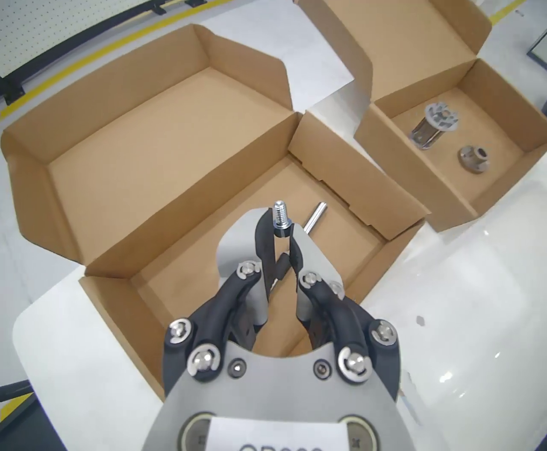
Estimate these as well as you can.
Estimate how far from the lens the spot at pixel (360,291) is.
223 mm
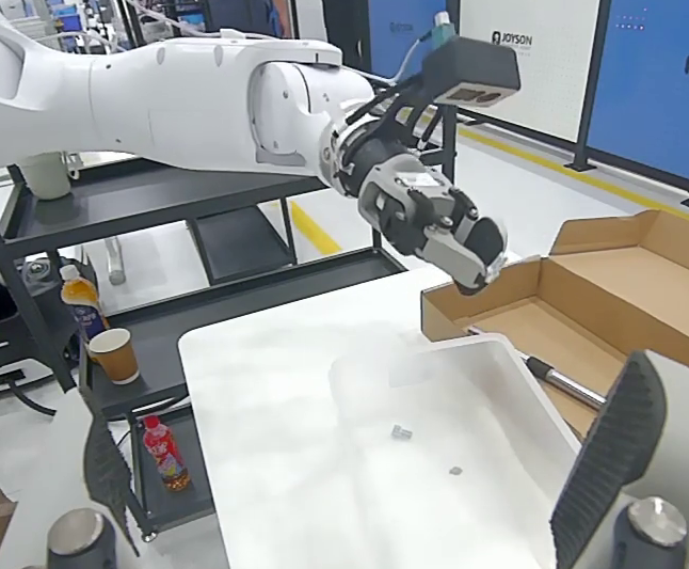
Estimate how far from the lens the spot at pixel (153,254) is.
2603 mm
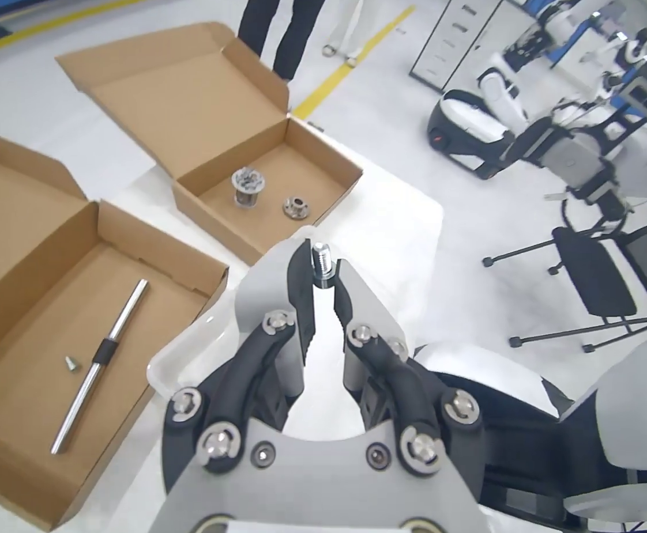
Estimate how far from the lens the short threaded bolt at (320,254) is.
131 mm
